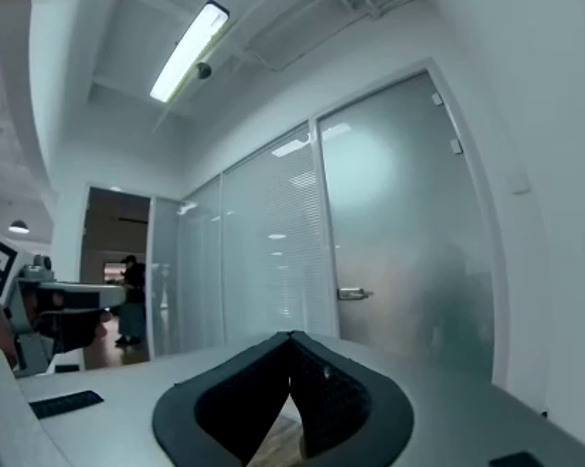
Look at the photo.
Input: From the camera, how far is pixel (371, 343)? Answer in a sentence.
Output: The range from the camera to pixel (371, 343) is 1.17 meters.
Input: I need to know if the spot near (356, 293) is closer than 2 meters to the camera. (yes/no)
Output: Yes
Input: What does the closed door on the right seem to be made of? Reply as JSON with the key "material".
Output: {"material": "frosted glass"}
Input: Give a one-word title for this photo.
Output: Office
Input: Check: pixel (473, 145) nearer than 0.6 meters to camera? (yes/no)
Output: No
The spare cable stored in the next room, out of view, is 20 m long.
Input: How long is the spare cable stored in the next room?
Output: 20 m
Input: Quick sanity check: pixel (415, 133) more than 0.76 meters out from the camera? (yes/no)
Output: Yes
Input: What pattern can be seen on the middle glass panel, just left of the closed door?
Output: Thin horizontal lines
